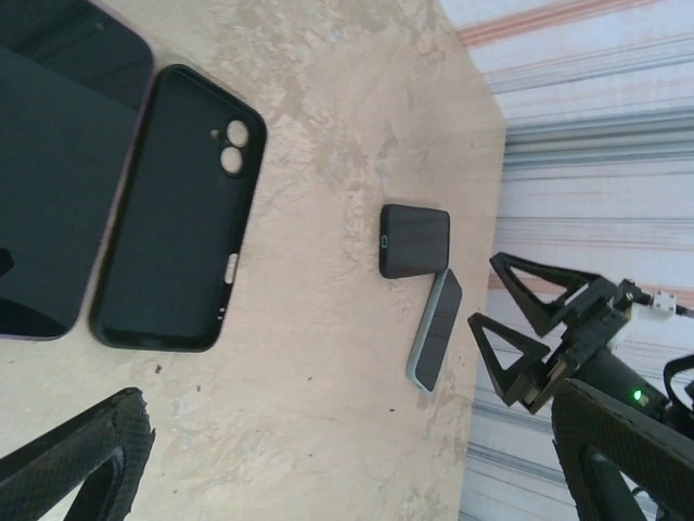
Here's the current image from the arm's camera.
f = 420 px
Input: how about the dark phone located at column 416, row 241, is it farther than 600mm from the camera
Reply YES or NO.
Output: NO
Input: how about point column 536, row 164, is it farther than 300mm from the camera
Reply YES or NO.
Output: YES
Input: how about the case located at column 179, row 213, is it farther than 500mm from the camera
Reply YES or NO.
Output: NO
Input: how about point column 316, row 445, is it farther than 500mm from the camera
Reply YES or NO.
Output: NO
